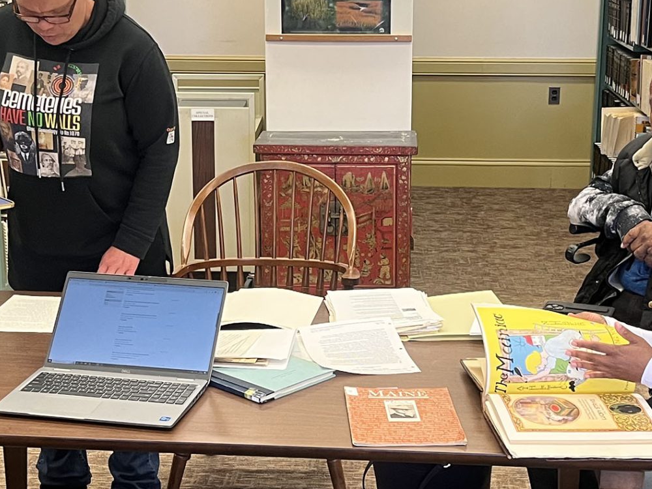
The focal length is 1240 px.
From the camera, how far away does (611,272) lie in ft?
10.5

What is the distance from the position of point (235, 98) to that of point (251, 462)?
2.68 meters

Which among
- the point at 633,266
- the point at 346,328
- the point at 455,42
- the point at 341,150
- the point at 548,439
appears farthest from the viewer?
the point at 455,42

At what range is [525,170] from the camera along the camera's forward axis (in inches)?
314

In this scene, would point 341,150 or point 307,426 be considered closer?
point 307,426

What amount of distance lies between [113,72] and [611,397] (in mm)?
1382

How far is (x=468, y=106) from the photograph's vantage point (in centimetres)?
788

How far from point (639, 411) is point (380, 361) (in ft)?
1.69

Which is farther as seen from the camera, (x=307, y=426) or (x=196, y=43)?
(x=196, y=43)

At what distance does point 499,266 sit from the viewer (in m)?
5.99

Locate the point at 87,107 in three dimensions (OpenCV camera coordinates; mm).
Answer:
(-550, -316, 2864)

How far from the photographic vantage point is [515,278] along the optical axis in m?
5.75

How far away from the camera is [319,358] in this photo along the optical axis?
2389mm

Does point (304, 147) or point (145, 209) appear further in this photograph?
point (304, 147)

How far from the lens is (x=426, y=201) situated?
752 centimetres

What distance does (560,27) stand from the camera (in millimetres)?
7706

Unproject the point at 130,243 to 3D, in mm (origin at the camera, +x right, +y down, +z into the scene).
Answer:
(-457, -2, 2902)

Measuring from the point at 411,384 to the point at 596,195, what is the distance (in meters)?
1.20

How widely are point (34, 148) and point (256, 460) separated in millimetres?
1290

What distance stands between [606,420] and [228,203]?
12.7ft

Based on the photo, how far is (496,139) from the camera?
26.0 ft

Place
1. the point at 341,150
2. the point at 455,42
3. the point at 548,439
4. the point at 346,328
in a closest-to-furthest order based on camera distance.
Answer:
the point at 548,439, the point at 346,328, the point at 341,150, the point at 455,42

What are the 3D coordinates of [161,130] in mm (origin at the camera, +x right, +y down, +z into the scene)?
(-388, -269, 2923)
